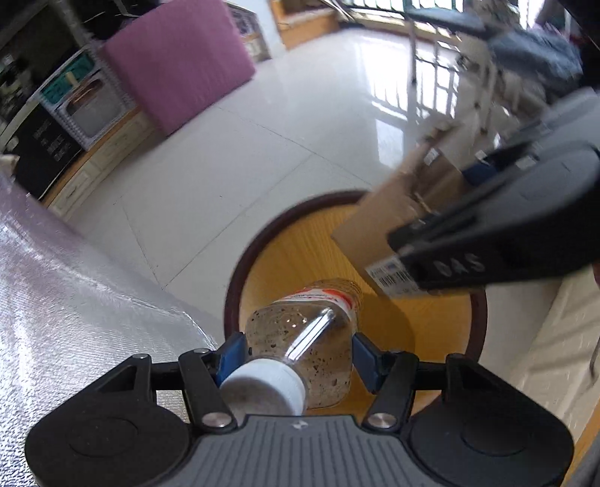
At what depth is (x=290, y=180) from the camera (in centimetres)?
101.2

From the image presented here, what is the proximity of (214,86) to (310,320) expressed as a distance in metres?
1.772

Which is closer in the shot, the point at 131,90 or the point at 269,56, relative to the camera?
the point at 131,90

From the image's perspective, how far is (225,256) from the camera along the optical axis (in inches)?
36.81

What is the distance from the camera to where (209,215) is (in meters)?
1.039

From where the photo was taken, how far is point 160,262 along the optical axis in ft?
3.303

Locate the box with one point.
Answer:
[390, 225]

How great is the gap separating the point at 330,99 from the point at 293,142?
1.205ft

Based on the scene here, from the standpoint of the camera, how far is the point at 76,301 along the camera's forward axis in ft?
0.755

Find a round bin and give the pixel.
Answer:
(300, 259)

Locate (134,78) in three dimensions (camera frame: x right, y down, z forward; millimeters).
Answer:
(-886, -1043, 1017)

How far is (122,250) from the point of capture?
1.107 m

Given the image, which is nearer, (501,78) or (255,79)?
(501,78)

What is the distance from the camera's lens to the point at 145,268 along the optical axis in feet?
3.339

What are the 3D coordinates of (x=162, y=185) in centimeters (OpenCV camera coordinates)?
(-68.2, -43.7, 121.8)

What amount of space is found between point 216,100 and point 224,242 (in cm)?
111.6

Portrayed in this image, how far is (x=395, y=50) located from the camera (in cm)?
136.4

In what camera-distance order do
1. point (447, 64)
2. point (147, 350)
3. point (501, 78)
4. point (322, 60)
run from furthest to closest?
point (322, 60)
point (447, 64)
point (501, 78)
point (147, 350)

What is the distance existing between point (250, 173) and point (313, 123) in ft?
1.245

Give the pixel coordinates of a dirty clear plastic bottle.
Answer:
[311,330]
